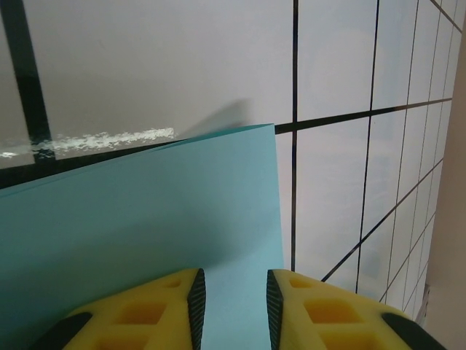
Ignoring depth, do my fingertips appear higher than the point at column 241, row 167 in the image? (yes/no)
No.
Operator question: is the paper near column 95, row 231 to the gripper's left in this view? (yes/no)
Yes.
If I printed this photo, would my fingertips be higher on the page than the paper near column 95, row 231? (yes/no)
No.
